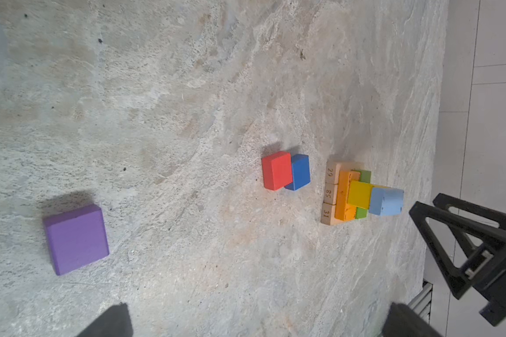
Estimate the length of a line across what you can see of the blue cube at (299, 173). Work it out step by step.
Real size ≈ 3.7 cm
Edge pixels: (296, 189), (303, 154)
Size in pixels = sqrt((303 - 296)^2 + (189 - 154)^2) = 36 px
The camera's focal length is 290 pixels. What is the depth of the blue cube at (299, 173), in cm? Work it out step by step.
Depth = focal length * real size / size in pixels = 290 * 3.7 / 36 = 29.8 cm
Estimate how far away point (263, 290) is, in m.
0.319
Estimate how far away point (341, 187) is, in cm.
37.5
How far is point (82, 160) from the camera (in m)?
0.188
